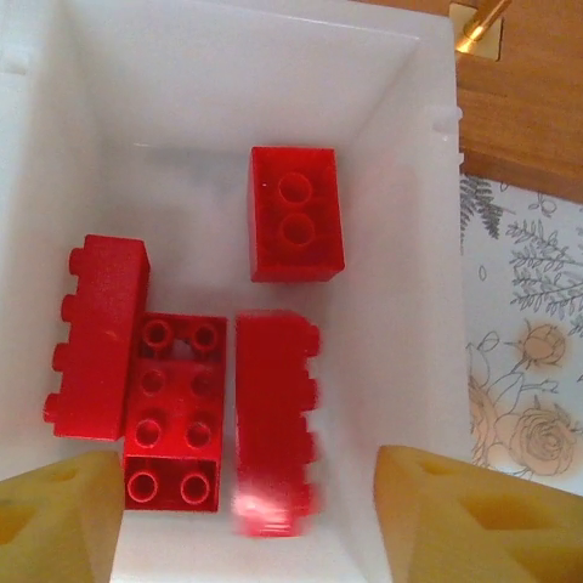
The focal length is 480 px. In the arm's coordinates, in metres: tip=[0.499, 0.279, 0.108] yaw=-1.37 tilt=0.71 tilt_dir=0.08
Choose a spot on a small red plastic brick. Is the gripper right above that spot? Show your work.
Small red plastic brick: pixel (273, 497)
Spot straight below the gripper: (231, 454)
Offset right in the picture ≈ 0.013 m
Offset up in the picture ≈ -0.012 m
Picture right, in the arm's axes = (cos(yaw), sin(yaw)) = (cos(-1.37), sin(-1.37)) = (0.199, -0.980)
Picture up, in the arm's axes = (-sin(yaw), cos(yaw)) = (0.980, 0.199)
Move = offset right · picture right + offset up · picture up = 0.013 · (0.199, -0.980) + (-0.012) · (0.980, 0.199) = (-0.009, -0.015) m
Target = tip + move = (0.499, 0.279) + (-0.009, -0.015) = (0.490, 0.264) m
Distance to move = √((-0.009)² + (-0.015)²) = 0.017 m
Lined up (within 0.02 m)? 0.017 < 0.02, so yes
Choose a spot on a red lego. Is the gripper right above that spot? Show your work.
Red lego: pixel (295, 233)
Spot straight below the gripper: (231, 454)
Offset right in the picture ≈ 0.025 m
Offset up in the picture ≈ 0.076 m
Picture right, in the arm's axes = (cos(yaw), sin(yaw)) = (cos(-1.37), sin(-1.37)) = (0.199, -0.980)
Picture up, in the arm's axes = (-sin(yaw), cos(yaw)) = (0.980, 0.199)
Move = offset right · picture right + offset up · picture up = 0.025 · (0.199, -0.980) + 0.076 · (0.980, 0.199) = (0.079, -0.009) m
Target = tip + move = (0.499, 0.279) + (0.079, -0.009) = (0.578, 0.270) m
Distance to move = √(0.079² + (-0.009)²) = 0.080 m
Lined up (within 0.02 m)? 0.080 ≥ 0.02, so no
